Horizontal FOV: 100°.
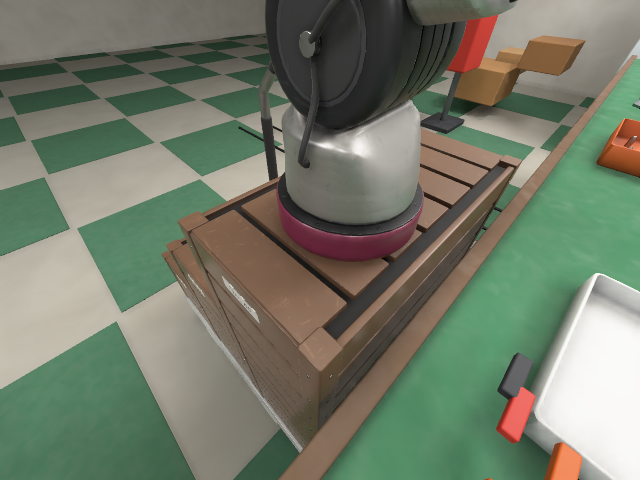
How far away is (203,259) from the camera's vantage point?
1.157 feet

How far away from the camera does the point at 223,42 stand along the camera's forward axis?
5.789 metres

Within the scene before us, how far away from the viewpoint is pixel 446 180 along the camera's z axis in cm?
42.0

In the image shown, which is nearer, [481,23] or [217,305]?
[217,305]

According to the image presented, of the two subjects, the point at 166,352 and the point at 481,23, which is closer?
the point at 166,352

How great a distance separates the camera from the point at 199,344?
3.600ft

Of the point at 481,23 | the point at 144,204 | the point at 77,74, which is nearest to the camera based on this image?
the point at 144,204

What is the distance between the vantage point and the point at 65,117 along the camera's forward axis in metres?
2.758

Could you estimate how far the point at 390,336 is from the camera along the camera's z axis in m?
0.422

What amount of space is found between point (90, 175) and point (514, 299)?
2.611 m

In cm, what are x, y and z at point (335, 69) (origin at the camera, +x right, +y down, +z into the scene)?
(1.1, -12.0, 18.9)

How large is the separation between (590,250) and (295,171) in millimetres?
485

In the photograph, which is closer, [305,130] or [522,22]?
[305,130]

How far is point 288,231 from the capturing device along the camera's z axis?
0.311 metres

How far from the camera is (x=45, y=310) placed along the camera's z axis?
47.12 inches

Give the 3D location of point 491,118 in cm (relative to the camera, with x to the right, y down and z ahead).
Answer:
(185.6, -131.5, 289.8)

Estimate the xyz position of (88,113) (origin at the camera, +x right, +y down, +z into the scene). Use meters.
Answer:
(-2.457, -1.342, 2.843)

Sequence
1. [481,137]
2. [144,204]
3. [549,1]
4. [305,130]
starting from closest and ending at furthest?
[305,130] → [144,204] → [481,137] → [549,1]

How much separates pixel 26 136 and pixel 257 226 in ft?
11.303

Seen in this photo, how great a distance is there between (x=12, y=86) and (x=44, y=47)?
5.401 ft

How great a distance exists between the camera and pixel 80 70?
404.9cm

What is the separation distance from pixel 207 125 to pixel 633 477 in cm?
310.6

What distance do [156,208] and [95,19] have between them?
549.0 cm
